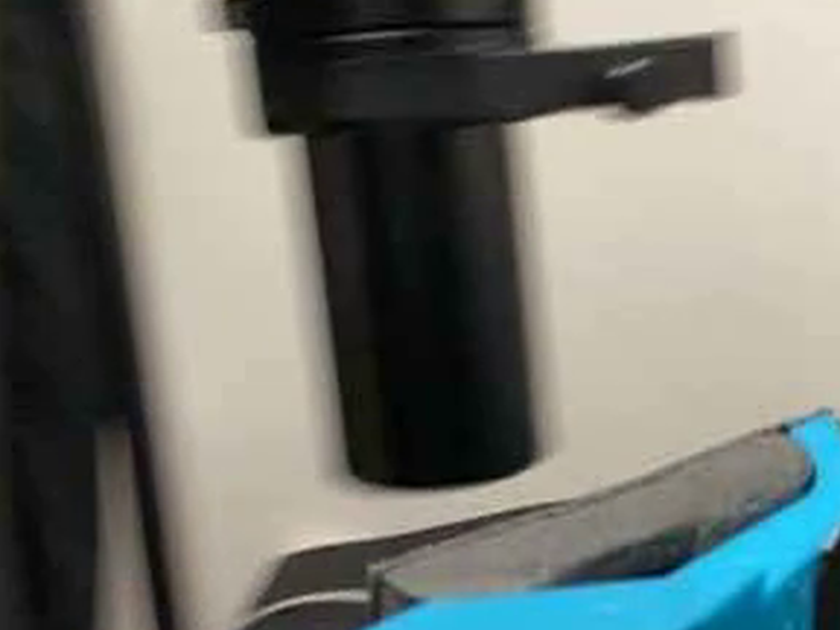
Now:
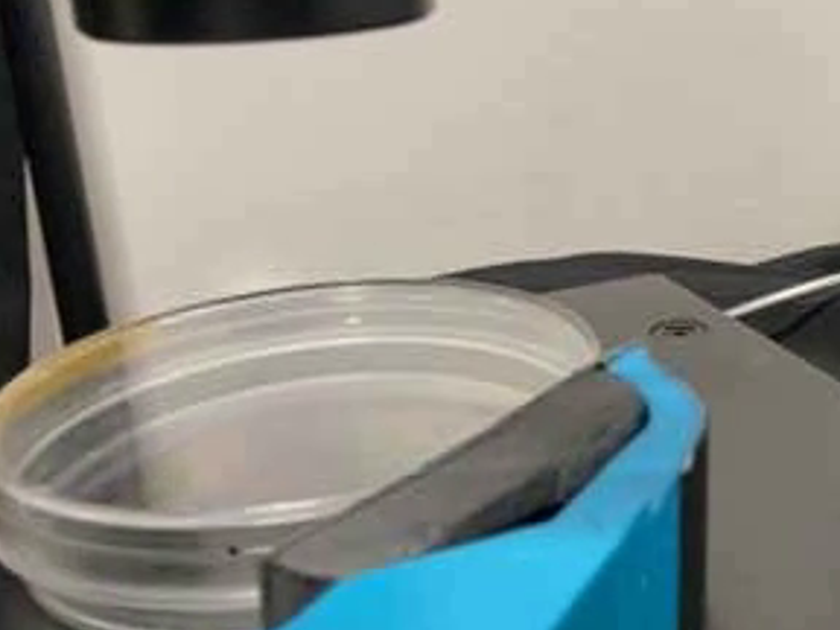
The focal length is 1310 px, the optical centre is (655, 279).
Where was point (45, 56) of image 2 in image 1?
[134, 341]
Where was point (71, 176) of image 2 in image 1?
[151, 445]
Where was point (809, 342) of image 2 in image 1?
hidden
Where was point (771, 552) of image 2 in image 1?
out of view
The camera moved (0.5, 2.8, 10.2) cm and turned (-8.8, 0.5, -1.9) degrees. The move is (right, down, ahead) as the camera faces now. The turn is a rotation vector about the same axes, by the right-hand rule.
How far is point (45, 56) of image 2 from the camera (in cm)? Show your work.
Match in image 1: (134, 341)
Lens distortion: small
Corrected for the turn = (134, 341) rotated by (8.8, -0.5, 1.9) degrees = (119, 121)
Parallax in x = 119 − 45 = 74 px
Pixels from centre = 119 − 655 = -536 px
Depth = (focal length × move right − pixels from centre × move ahead) / parallax = (1310 × 0.5 − (-536) × 10.2) / 74 = (655 − (-5467.2)) / 74 = 6122.2 / 74 = 82.7 cm
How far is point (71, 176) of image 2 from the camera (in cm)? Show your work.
Match in image 1: (151, 445)
Lens distortion: small
Corrected for the turn = (151, 445) rotated by (8.8, -0.5, 1.9) degrees = (139, 226)
Parallax in x = 139 − 71 = 68 px
Pixels from centre = 139 − 655 = -516 px
Depth = (focal length × move right − pixels from centre × move ahead) / parallax = (1310 × 0.5 − (-516) × 10.2) / 68 = (655 − (-5263.2)) / 68 = 5918.2 / 68 = 87.0 cm
